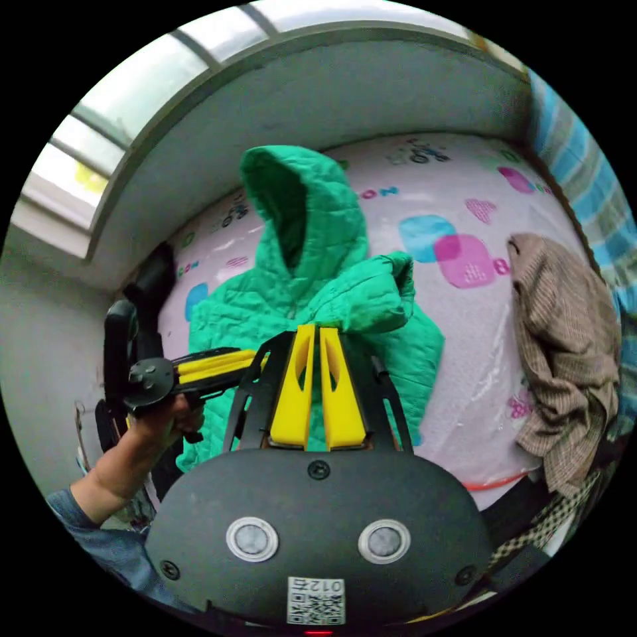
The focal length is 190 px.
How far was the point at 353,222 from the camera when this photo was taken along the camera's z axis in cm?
25.0

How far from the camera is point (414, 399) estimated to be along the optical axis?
0.202 metres

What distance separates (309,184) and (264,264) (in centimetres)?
16.0

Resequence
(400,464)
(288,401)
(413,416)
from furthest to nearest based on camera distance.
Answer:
(413,416), (288,401), (400,464)

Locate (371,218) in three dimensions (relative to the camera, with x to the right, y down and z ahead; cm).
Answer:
(10.0, -20.1, 31.8)

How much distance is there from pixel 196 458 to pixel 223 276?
45.3 cm

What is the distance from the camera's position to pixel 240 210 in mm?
469

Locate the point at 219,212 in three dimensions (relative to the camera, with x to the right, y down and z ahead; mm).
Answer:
(-339, -375, 514)

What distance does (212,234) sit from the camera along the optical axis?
1.620 feet

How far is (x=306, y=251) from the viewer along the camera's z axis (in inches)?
9.65

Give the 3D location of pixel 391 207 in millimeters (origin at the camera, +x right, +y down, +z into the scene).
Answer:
(142, -228, 310)

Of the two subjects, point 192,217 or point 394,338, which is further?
point 192,217

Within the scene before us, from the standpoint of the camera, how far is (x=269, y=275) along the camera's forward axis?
0.314 m

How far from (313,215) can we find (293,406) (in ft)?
0.741

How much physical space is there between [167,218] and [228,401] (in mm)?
747

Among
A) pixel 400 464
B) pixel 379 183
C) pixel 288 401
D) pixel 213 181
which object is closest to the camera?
pixel 400 464

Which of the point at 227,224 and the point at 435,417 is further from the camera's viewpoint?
the point at 227,224

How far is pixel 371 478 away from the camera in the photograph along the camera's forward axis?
0.040m

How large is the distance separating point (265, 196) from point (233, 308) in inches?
8.69

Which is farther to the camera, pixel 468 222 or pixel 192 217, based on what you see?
pixel 192 217

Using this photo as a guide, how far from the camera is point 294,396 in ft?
0.234

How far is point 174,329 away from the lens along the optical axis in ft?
1.540

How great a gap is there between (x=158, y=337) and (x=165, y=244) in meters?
0.390
